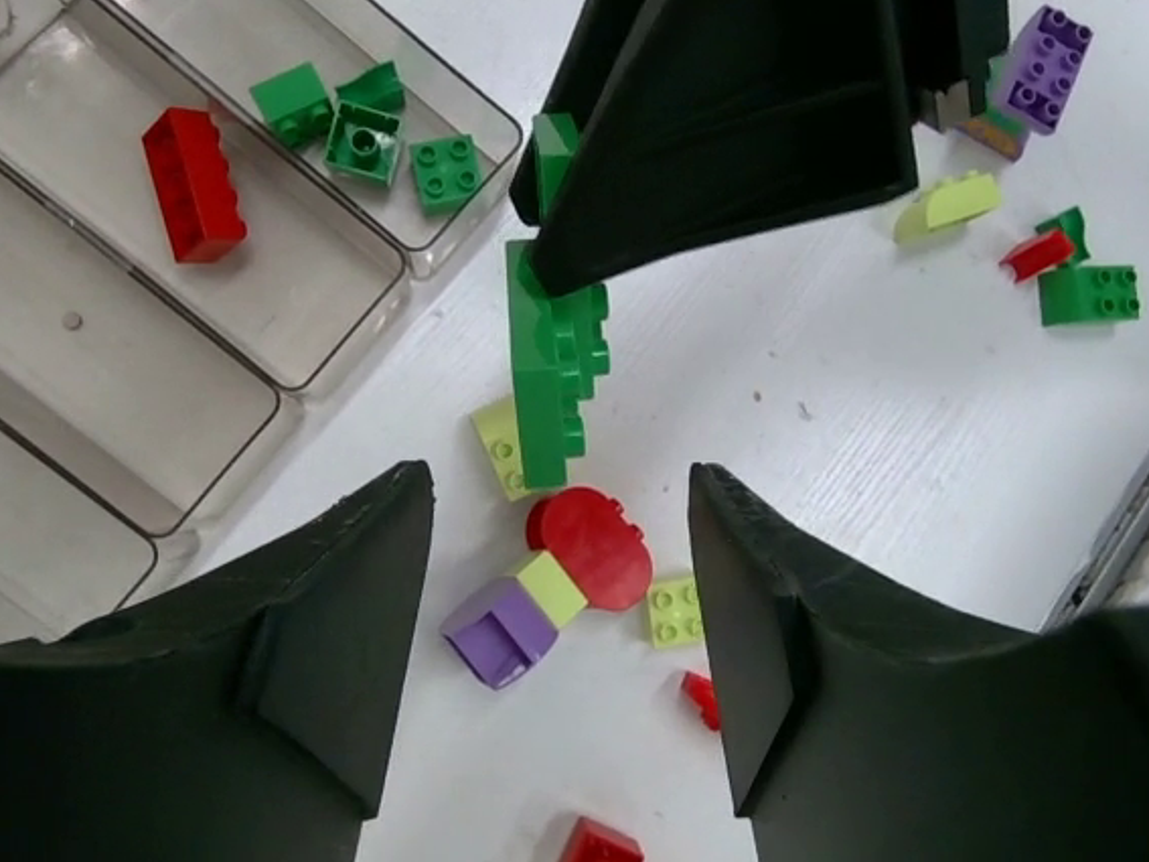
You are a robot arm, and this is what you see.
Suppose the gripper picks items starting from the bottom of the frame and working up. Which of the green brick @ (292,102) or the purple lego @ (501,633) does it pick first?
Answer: the purple lego
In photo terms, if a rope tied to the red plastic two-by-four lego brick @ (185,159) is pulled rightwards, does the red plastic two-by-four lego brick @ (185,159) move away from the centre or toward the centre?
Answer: toward the centre
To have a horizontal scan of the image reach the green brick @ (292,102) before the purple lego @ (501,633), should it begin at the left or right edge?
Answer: left
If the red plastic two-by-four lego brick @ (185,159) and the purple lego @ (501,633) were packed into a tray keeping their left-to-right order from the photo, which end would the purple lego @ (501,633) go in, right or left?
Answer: right
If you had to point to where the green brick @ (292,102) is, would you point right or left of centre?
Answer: left
